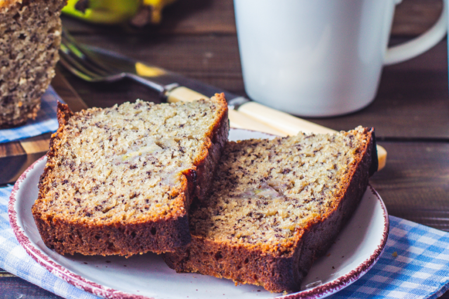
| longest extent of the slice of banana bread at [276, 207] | 96 mm |
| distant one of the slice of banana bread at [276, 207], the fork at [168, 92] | the fork |
